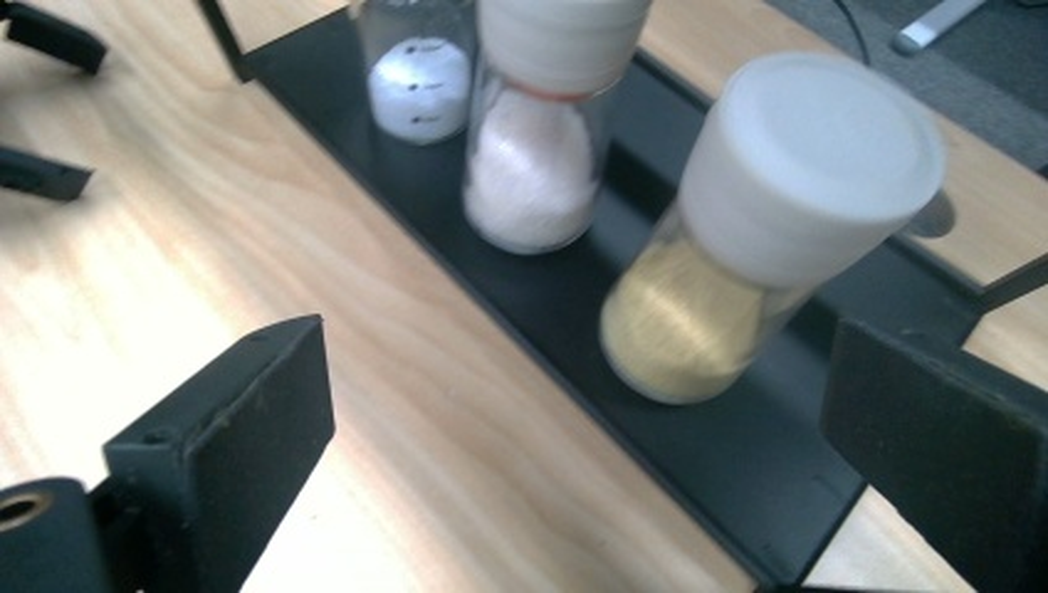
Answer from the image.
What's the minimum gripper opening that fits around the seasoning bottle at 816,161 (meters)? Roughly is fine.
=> 0.06 meters
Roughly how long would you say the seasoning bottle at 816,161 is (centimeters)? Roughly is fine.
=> Estimated 15 centimeters.
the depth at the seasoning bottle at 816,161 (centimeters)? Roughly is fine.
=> It's roughly 14 centimeters from the lens.
